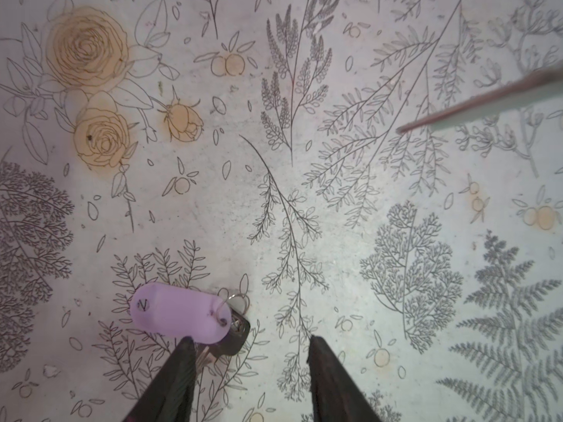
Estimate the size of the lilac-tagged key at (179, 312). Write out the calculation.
Actual size: about 5.1 cm
Edges: (130, 303), (231, 323)
Size in the image = sqrt((231 - 130)^2 + (323 - 303)^2) = 103 px
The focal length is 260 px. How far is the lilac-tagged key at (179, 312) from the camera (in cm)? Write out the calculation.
Distance = focal length * actual size / size in the image = 260 * 5.1 / 103 = 12.9 cm
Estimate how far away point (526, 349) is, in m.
0.147
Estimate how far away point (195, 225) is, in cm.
13.1
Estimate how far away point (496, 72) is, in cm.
14.8
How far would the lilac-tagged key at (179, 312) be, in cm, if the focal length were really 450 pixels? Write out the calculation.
Distance = focal length * actual size / size in the image = 450 * 5.1 / 103 = 22.3 cm
